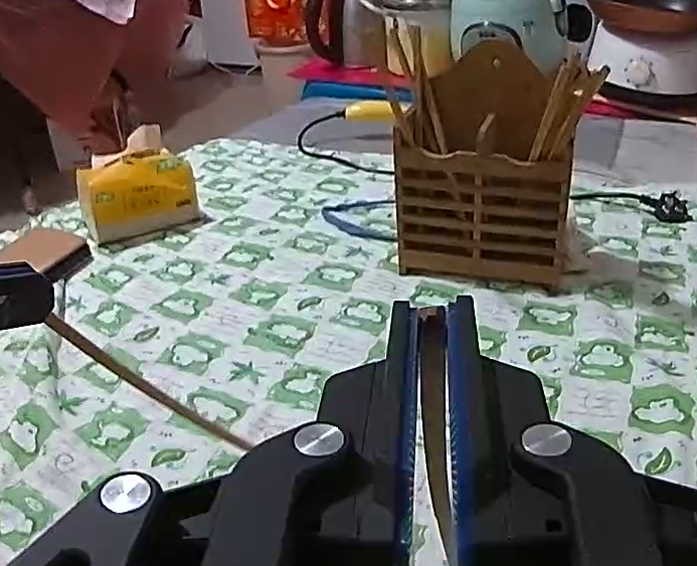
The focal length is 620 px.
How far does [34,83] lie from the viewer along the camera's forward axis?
5.269 ft

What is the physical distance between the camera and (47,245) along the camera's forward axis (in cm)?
56.2

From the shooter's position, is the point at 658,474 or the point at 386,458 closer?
the point at 386,458

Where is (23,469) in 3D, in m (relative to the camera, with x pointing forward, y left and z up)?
(0.343, 0.206, -0.126)

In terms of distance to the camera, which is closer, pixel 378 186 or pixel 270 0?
pixel 378 186

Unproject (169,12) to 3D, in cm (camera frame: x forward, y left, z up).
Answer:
(207.5, 69.3, 96.5)

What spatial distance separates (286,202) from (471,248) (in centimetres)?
25.4

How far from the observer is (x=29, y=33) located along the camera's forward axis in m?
1.514

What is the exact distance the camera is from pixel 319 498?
3.06 inches

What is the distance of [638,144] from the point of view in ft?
2.734

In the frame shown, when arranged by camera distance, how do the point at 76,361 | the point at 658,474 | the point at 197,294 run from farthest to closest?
the point at 197,294 > the point at 76,361 > the point at 658,474

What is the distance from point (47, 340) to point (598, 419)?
40.5cm

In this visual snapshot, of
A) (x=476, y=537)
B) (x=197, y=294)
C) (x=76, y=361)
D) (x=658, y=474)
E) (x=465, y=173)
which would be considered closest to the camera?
(x=476, y=537)

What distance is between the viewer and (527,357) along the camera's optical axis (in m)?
0.432

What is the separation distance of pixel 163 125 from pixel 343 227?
2.019 meters

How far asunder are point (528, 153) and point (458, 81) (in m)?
0.087

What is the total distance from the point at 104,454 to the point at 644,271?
457 mm

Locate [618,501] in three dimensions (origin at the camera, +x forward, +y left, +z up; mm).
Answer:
(68, -31, -28)

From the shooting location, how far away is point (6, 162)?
2176 mm

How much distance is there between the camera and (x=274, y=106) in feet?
7.563

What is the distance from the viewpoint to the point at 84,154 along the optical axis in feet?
6.943

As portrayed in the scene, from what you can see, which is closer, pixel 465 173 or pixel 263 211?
pixel 465 173

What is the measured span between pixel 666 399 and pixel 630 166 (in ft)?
1.607
